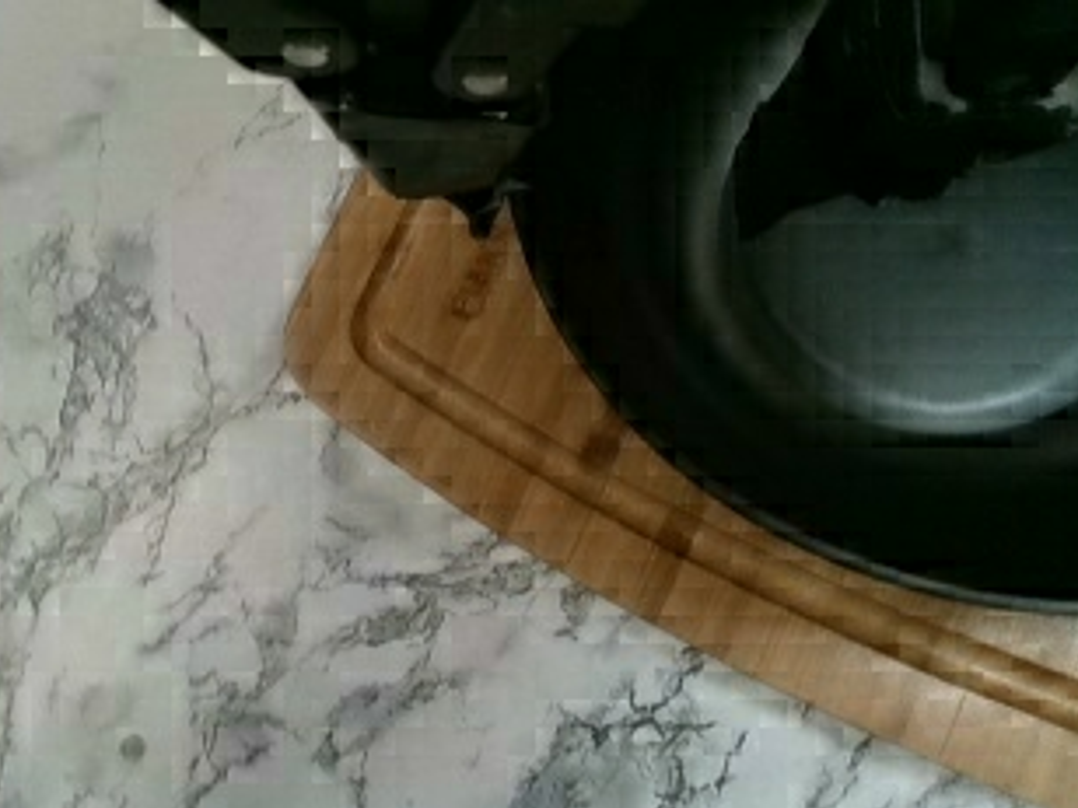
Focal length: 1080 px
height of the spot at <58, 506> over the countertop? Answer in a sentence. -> Measured up from the countertop, the spot at <58, 506> is at 0.0 cm.
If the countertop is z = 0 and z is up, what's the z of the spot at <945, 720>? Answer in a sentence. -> Measured up from the countertop, the spot at <945, 720> is at 1.8 cm.
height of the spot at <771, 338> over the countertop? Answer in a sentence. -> Relative to the countertop, the height of the spot at <771, 338> is 2.4 cm.
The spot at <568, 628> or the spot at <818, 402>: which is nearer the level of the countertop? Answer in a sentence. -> Of the spot at <568, 628> and the spot at <818, 402>, the spot at <568, 628> is lower.
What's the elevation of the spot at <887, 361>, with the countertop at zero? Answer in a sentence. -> Measured up from the countertop, the spot at <887, 361> is at 2.1 cm.
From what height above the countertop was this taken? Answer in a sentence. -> The camera is 25.6 cm above the countertop.
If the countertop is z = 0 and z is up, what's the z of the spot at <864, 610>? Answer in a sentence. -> Relative to the countertop, the height of the spot at <864, 610> is 1.7 cm.
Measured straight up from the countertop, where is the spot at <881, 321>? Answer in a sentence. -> The spot at <881, 321> is 2.2 cm above the countertop.
